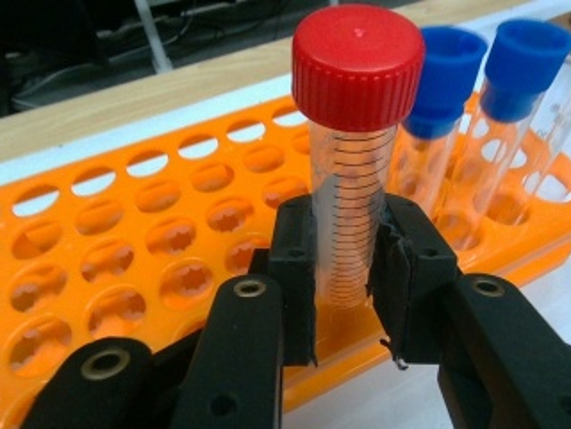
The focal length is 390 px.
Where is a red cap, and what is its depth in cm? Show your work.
Location: (357, 42)
Edges: (293, 68), (420, 68)
Size in pixels = 420 − 293 = 127 px
Actual size ≈ 1.7 cm
Distance from the camera = focal length × actual size / size in pixels = 390 × 1.7 / 127 = 5.2 cm
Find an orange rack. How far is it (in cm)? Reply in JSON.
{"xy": [86, 254], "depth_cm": 13.6}
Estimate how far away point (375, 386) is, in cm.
14.8
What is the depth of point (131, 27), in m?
1.847
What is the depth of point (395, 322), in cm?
8.3
